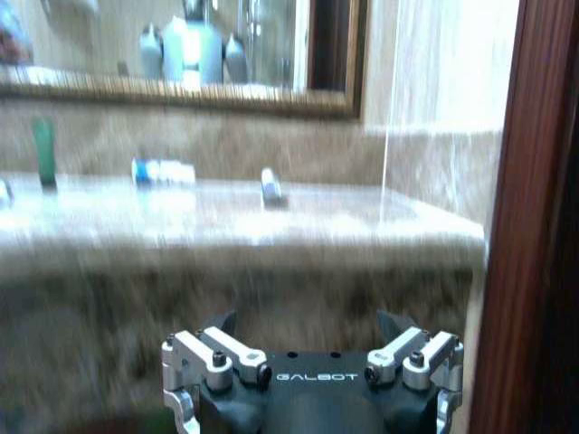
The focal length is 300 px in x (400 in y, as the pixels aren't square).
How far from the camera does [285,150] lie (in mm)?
703

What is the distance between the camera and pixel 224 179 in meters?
0.714

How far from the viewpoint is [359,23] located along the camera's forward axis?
723 mm

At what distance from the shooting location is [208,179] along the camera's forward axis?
0.702 metres

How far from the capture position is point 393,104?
771 millimetres

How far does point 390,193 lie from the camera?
760mm

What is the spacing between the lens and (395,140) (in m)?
0.748

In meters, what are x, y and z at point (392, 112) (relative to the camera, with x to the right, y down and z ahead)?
(0.265, -0.217, 0.774)

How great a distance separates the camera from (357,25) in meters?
0.722

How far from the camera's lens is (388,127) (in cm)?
77.4
